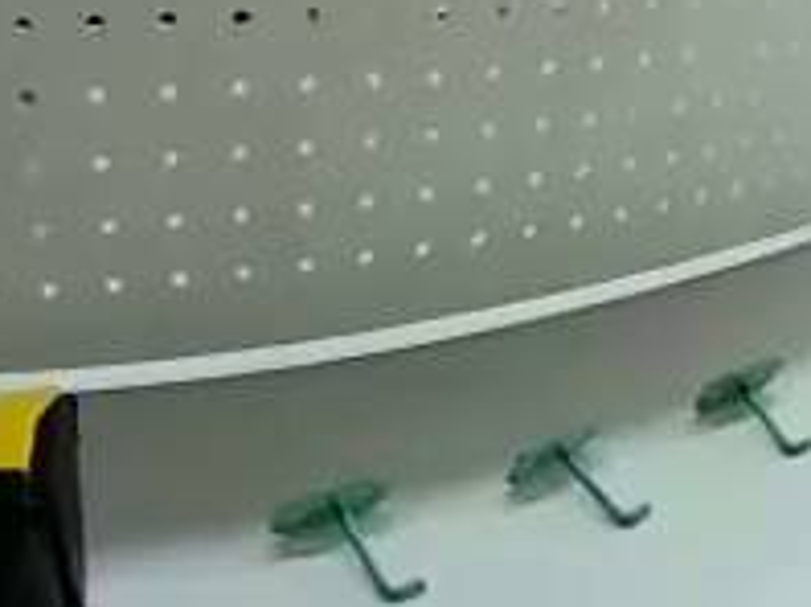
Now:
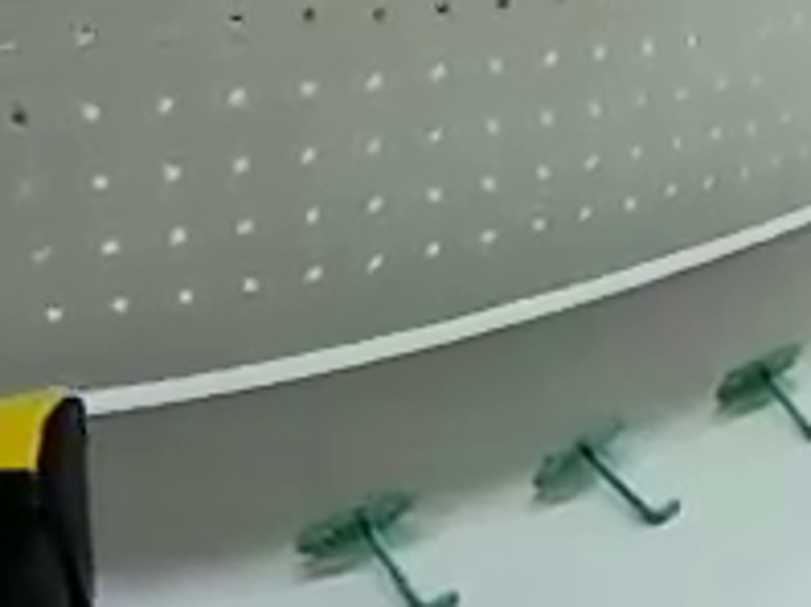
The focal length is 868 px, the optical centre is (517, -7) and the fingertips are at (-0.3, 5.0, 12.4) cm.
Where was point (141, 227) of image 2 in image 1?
[139, 210]
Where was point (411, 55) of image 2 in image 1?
[410, 57]
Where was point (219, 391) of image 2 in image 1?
[207, 375]
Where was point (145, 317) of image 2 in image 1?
[138, 298]
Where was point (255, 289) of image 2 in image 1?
[248, 276]
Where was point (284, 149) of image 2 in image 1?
[282, 141]
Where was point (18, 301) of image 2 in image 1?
[16, 275]
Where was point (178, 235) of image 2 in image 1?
[174, 220]
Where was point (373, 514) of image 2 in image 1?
[347, 499]
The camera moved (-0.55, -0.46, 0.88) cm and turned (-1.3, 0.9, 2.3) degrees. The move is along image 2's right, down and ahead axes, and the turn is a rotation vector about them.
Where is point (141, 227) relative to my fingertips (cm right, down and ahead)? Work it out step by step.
In image 1: (139, 210)
Lens distortion: noticeable, but triangulation still works here
Without the rotation = (139, 210) rotated by (1.3, -0.9, -2.3) degrees = (134, 206)
Shift in y = 206 - 227 = -21 px
Pixels from centre = 206 - (-7) = 213 px
Depth = (focal length × move down - pixels from centre × move ahead) / shift = (868 × (-0.46) - 213 × 0.88) / (-21) = (-399.28 - 187.44) / (-21) = -586.72 / (-21) = 27.9 cm
Right of the camera ≈ -13.3 cm
Down from the camera ≈ 8.3 cm
From the fingertips = (right, down, depth) - fingertips = (-13.3, 8.3, 27.9) - (-0.3, 5.0, 12.4) = (-13.0, 3.3, 15.5) cm
Would the fingertips close on that exact spot? no
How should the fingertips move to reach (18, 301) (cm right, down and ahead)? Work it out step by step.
In image 1: (16, 275)
Lens distortion: too large to triangulate
Depth by eye ≈ 25.9 cm
Right of the camera ≈ -17.9 cm
Down from the camera ≈ 11.0 cm
From the fingertips = (right, down, depth) - fingertips = (-17.9, 11.0, 25.9) - (-0.3, 5.0, 12.4) = (-17.6, 6.0, 13.5) cm
Would the fingertips close on that exact spot? no
